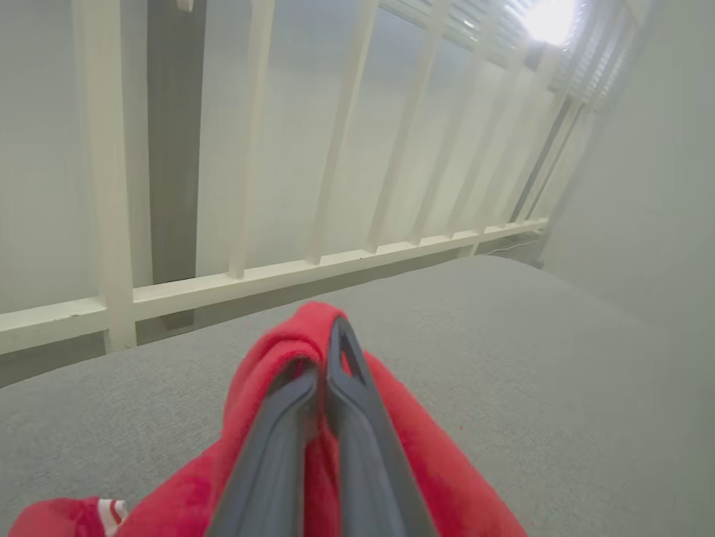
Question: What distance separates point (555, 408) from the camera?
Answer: Point (555, 408) lies at roughly 0.321 m from the camera.

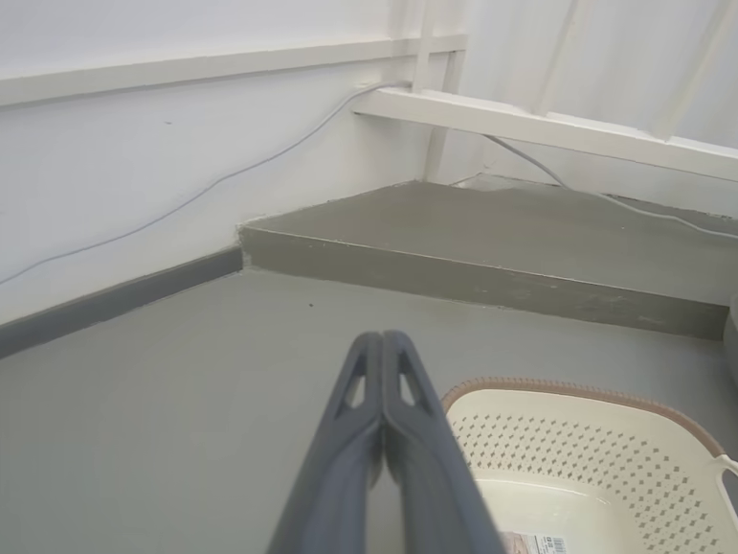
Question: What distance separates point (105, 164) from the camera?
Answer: Point (105, 164) lies at roughly 0.572 m from the camera.

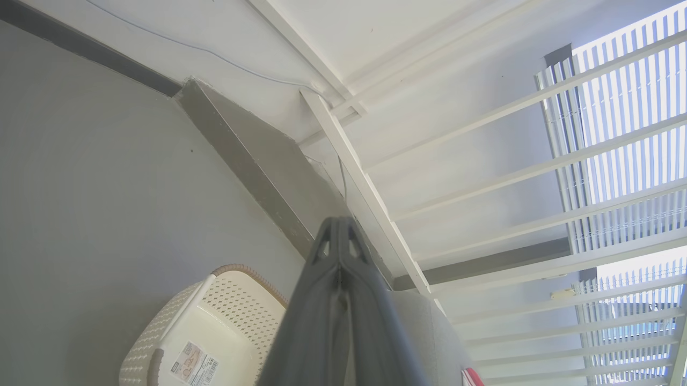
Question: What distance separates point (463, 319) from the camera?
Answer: Point (463, 319) lies at roughly 1.204 m from the camera.

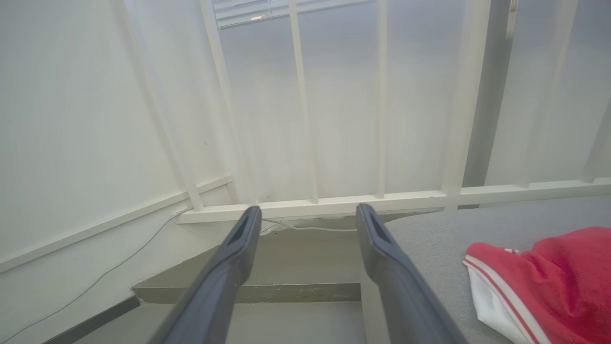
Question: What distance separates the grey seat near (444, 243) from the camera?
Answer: The grey seat near (444, 243) lies at roughly 0.379 m from the camera.

